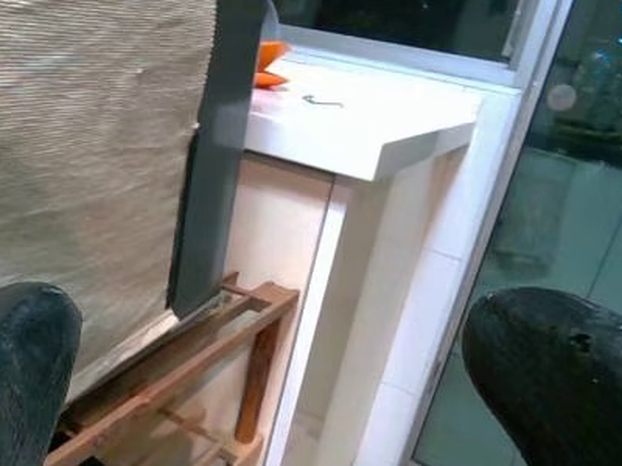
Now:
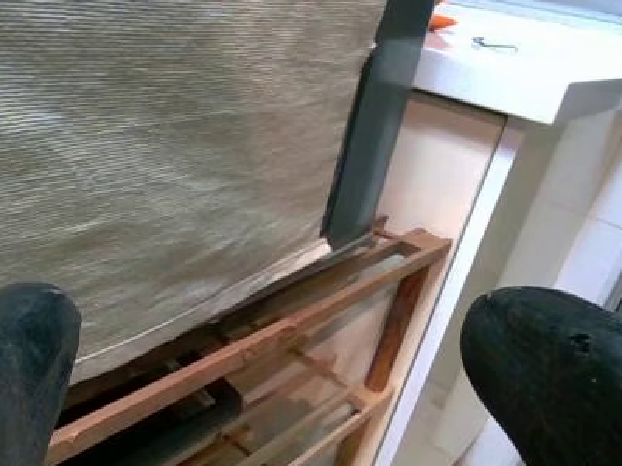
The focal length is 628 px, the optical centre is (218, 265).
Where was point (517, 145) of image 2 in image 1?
[346, 199]
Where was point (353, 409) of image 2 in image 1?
[226, 463]
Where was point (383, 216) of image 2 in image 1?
[233, 273]
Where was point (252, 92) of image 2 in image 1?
[72, 186]
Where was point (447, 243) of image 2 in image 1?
[294, 294]
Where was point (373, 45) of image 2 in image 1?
[197, 125]
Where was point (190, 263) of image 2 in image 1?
hidden
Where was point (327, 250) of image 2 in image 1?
[174, 321]
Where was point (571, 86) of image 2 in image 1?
[385, 146]
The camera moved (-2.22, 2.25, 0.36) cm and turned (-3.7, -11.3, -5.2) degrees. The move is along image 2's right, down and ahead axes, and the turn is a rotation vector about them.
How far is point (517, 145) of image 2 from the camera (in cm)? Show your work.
Same point in image 1: (346, 199)
Lens distortion: small
Corrected for the turn = (346, 199) rotated by (3.7, 11.3, 5.2) degrees = (492, 171)
Shift in y = 171 - 145 = 26 px
Pixels from centre = 171 - 265 = -94 px
Depth = (focal length * move down - pixels from centre * move ahead) / shift = (628 * 2.25 - (-94) * 0.36) / 26 = (1413 - (-33.84)) / 26 = 1446.84 / 26 = 55.6 cm
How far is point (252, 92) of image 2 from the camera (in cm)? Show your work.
Same point in image 1: (72, 186)
Lens distortion: small
Corrected for the turn = (72, 186) rotated by (3.7, 11.3, 5.2) degrees = (207, 140)
Shift in y = 140 - 92 = 48 px
Pixels from centre = 140 - 265 = -125 px
Depth = (focal length * move down - pixels from centre * move ahead) / shift = (628 * 2.25 - (-125) * 0.36) / 48 = (1413 - (-45)) / 48 = 1458 / 48 = 30.4 cm
